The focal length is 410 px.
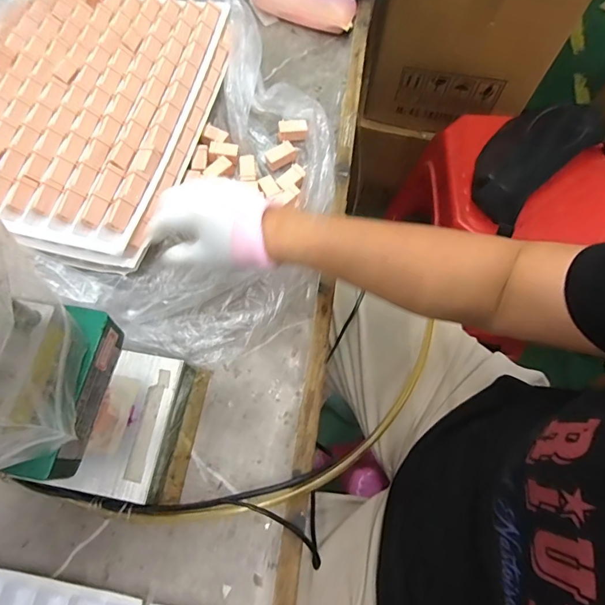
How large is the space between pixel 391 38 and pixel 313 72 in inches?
16.91

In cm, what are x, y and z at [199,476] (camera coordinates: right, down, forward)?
(-9.7, 16.2, 38.1)

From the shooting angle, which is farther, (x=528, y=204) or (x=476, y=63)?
(x=476, y=63)

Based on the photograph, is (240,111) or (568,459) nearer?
(568,459)

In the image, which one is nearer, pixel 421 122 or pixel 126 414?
pixel 126 414

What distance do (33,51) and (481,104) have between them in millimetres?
796

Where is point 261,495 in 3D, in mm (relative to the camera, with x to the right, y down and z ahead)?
(-35, 164, 349)

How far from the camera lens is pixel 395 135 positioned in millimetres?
965

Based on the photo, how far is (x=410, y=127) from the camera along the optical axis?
96.8 cm

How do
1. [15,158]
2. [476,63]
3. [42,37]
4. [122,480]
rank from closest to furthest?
[122,480] < [15,158] < [42,37] < [476,63]

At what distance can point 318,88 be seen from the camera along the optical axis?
0.576m

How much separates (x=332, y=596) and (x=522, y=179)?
636mm

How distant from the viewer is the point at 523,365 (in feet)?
1.754

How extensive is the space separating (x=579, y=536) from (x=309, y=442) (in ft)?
0.661

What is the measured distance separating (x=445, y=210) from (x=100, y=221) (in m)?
0.566

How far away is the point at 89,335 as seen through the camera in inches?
9.10

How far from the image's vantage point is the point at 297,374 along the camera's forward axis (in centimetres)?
42.2

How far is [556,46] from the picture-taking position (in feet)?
2.781

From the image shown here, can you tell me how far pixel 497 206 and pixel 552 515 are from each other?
526mm

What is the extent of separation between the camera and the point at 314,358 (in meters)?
0.406

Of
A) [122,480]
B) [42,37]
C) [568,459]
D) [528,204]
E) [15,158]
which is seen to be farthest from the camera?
[528,204]

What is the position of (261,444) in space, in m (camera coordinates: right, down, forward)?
(-0.040, 0.136, 0.394)

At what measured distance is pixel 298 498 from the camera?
36.0 centimetres
